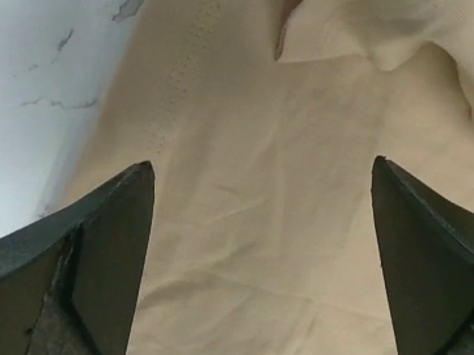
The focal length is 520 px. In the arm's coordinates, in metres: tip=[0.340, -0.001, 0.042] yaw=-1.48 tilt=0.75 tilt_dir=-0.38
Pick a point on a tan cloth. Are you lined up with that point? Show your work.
Tan cloth: at (242, 147)
Going straight down, the gripper lands at: (226, 145)
Error right in the picture ≈ 0.006 m
Error up in the picture ≈ -0.002 m
Picture right, in the arm's axes = (cos(yaw), sin(yaw)) = (cos(-1.48), sin(-1.48)) = (0.091, -0.996)
Picture up, in the arm's axes = (-sin(yaw), cos(yaw)) = (0.996, 0.091)
Move = error right × picture right + error up × picture up = 0.006 × (0.091, -0.996) + (-0.002) × (0.996, 0.091) = (-0.001, -0.006) m
New position = tip + move = (0.340, -0.001) + (-0.001, -0.006) = (0.339, -0.007) m
Distance to move = √((-0.001)² + (-0.006)²) = 0.006 m
Lined up (within 0.02 m)? 0.006 < 0.02, so yes
